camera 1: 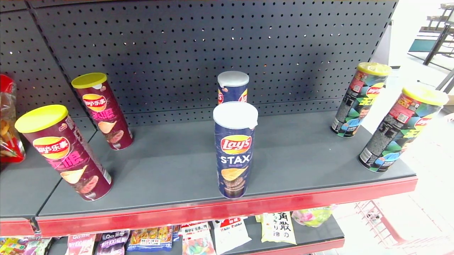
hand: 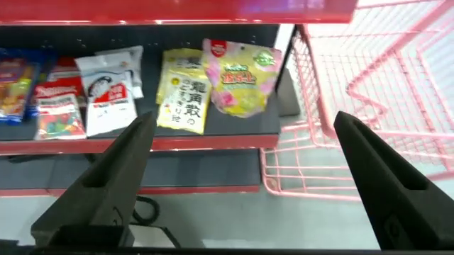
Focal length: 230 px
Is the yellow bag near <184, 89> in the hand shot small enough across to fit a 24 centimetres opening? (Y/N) Y.
